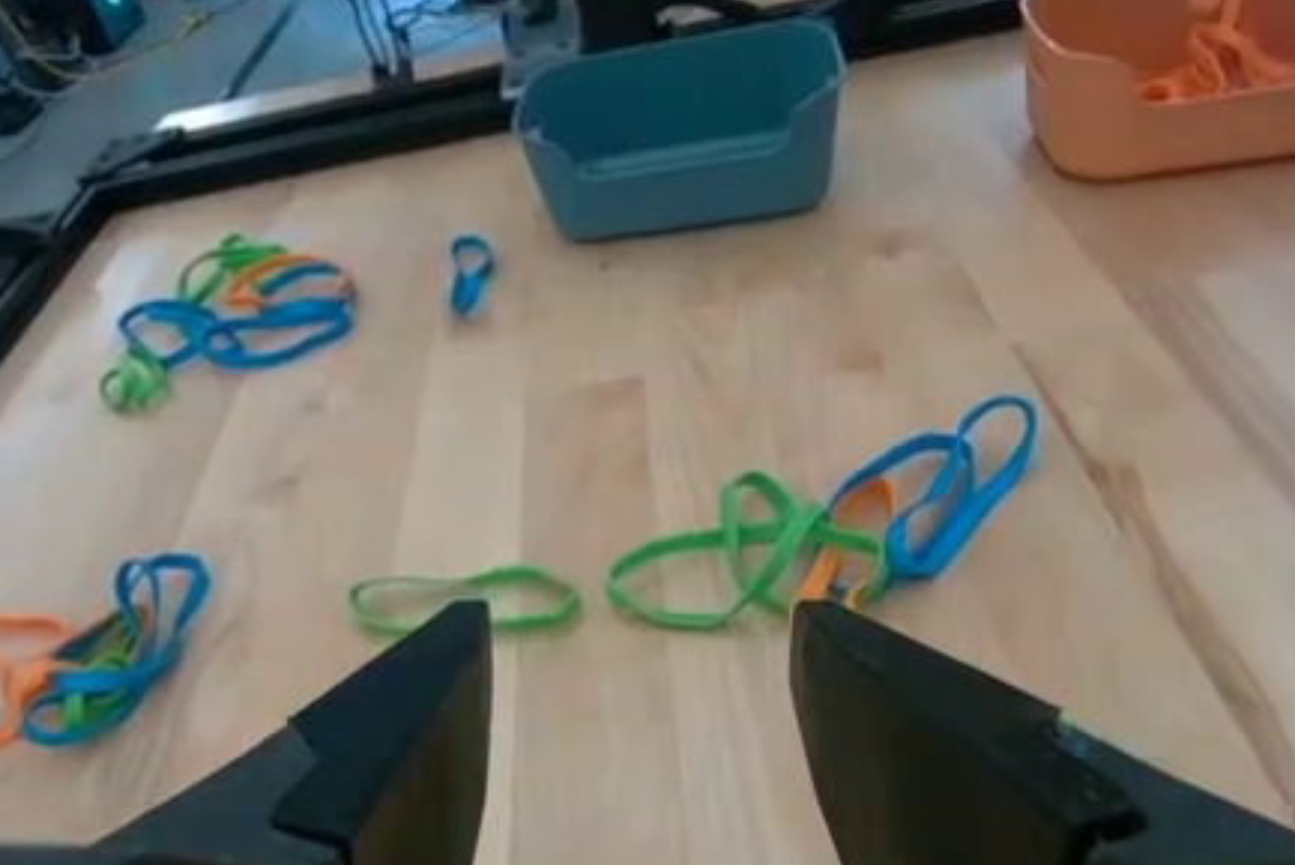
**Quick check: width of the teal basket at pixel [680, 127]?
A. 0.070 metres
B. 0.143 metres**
B. 0.143 metres

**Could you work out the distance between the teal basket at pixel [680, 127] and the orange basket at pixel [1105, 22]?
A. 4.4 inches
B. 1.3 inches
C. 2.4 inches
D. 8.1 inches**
D. 8.1 inches

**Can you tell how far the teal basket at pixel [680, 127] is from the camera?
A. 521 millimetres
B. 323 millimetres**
A. 521 millimetres

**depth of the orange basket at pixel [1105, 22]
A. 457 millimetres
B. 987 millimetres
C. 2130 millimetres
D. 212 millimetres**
A. 457 millimetres

